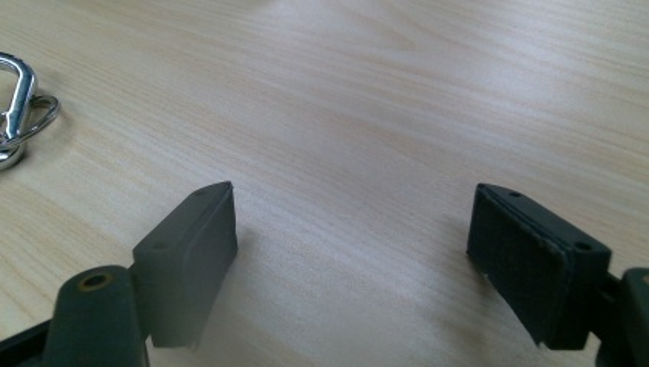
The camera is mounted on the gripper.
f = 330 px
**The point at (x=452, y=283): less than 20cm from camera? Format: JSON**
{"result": true}

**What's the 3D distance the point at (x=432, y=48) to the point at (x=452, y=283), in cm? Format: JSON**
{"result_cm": 10.5}

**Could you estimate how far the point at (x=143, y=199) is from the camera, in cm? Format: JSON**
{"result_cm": 11.5}

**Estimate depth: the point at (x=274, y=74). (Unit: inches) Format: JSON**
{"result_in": 5.6}

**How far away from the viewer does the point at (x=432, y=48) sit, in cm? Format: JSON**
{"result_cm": 15.0}

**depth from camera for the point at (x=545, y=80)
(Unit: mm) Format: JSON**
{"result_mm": 140}

